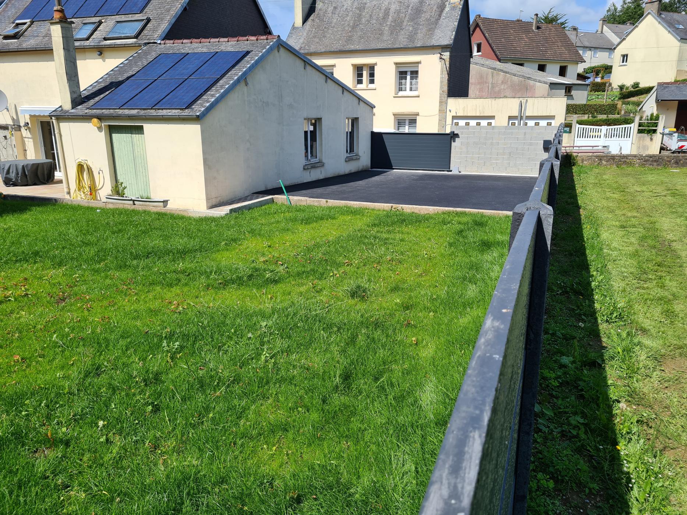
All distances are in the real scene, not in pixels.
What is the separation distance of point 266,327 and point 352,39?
30752mm

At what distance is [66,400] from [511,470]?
11.9 ft

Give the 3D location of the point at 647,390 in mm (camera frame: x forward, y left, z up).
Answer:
(4188, -2524, -1100)

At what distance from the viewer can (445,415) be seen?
376 centimetres

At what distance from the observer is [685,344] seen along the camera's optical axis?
195 inches

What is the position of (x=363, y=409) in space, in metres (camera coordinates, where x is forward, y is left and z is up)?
(3.96, -0.16, -1.19)

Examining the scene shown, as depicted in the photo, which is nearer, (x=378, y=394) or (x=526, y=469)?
(x=526, y=469)

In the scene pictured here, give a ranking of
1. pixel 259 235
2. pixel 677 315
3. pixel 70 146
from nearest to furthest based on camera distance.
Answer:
pixel 677 315, pixel 259 235, pixel 70 146

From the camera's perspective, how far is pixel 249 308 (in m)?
6.13

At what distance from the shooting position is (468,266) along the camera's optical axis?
7672mm

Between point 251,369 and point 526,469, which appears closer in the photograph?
point 526,469

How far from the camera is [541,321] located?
3109 mm

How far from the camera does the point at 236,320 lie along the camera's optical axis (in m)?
5.68

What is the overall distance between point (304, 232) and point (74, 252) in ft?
13.6

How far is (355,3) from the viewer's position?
111 ft

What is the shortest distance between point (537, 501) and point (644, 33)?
68.7 meters

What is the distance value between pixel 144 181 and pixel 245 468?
474 inches

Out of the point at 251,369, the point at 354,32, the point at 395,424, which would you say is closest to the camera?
the point at 395,424

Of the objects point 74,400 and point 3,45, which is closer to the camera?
point 74,400

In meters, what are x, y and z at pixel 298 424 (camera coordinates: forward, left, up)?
(3.80, 0.34, -1.26)

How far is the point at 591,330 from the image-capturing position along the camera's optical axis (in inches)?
209

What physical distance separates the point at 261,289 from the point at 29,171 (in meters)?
14.6

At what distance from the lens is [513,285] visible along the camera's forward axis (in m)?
1.76
